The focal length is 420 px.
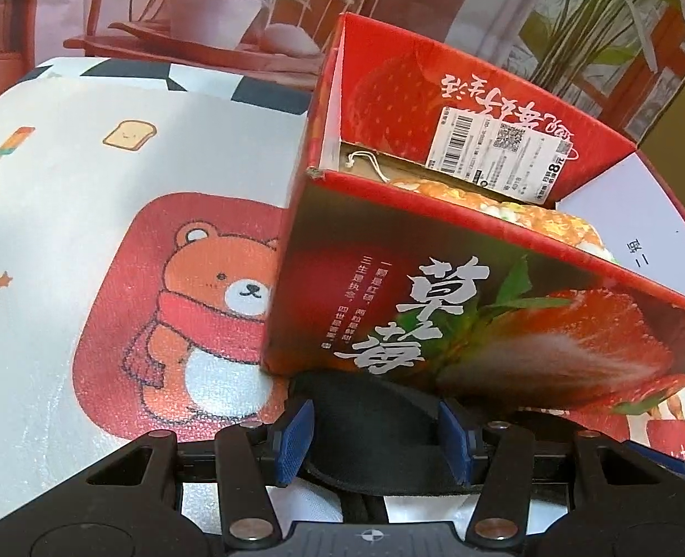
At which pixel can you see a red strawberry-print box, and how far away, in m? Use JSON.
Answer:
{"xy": [493, 300], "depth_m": 0.150}

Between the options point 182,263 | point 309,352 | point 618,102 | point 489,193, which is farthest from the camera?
point 618,102

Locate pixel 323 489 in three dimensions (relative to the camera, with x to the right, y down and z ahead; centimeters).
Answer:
(-0.9, 9.0, 16.1)

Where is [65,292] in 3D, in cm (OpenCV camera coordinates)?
(-15.7, 0.5, 19.6)

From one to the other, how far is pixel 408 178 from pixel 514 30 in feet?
1.09

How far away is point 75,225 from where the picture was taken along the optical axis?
0.23m

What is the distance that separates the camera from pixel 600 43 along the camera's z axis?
1.436 feet

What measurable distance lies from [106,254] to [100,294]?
2.9 centimetres

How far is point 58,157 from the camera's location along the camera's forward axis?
25.8 centimetres

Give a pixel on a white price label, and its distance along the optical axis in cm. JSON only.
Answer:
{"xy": [498, 153], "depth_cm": 32.6}

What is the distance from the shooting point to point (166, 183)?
270 mm

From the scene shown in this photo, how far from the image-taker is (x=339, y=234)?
13.0 centimetres

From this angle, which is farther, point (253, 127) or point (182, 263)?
point (253, 127)

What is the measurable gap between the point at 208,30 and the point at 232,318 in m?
0.47

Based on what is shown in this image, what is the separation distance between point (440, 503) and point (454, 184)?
27.1 centimetres

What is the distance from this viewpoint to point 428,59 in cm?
27.4

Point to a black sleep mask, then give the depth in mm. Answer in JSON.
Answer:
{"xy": [376, 428], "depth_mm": 172}

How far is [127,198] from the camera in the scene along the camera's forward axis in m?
0.25

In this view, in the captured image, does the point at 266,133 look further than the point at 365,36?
Yes

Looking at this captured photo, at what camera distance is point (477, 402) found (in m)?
0.21
